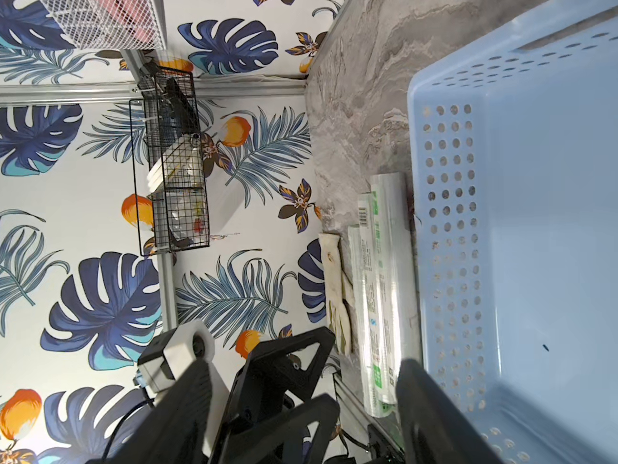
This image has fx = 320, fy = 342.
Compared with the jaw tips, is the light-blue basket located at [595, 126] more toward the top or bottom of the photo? top
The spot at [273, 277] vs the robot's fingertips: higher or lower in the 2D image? higher
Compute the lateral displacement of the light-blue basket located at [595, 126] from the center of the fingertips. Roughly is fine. 20cm right
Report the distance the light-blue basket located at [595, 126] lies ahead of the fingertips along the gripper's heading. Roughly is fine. 16cm
